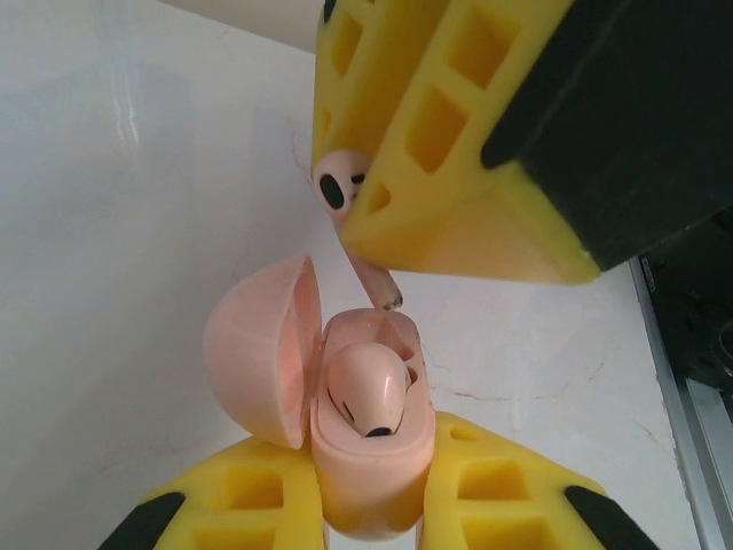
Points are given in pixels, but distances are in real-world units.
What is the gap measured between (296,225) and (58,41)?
0.347m

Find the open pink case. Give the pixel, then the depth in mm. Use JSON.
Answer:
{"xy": [372, 464], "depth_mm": 63}

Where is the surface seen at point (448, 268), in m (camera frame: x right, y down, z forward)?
(0.014, -0.001, 0.076)

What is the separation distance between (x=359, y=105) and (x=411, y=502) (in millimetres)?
67

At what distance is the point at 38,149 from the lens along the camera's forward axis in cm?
30.9

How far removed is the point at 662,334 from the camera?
312 mm

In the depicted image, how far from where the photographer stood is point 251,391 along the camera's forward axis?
6.5 cm

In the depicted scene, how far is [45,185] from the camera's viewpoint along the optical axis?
0.932 ft

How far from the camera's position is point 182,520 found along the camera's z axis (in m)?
0.057

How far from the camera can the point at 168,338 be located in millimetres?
222

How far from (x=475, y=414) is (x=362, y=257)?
17.7 centimetres

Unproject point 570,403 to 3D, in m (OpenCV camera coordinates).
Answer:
(0.113, 0.072, 0.249)

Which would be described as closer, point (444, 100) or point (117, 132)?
point (444, 100)

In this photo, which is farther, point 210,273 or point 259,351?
point 210,273

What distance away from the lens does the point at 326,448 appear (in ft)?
0.216

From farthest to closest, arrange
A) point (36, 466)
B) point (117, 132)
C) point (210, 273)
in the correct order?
point (117, 132), point (210, 273), point (36, 466)

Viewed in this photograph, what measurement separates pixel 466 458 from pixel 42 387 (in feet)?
0.645

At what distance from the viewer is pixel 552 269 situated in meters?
0.067
